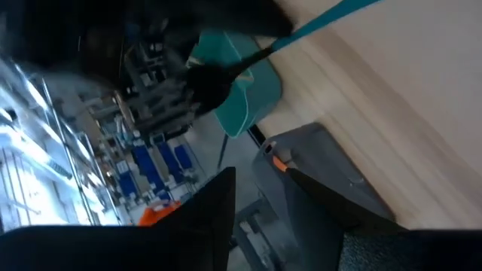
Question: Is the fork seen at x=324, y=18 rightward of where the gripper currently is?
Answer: yes

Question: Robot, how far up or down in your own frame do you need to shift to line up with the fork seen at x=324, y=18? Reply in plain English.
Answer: You need 7.2 cm up.

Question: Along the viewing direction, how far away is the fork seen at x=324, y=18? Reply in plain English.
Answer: Depth: 13.5 cm.

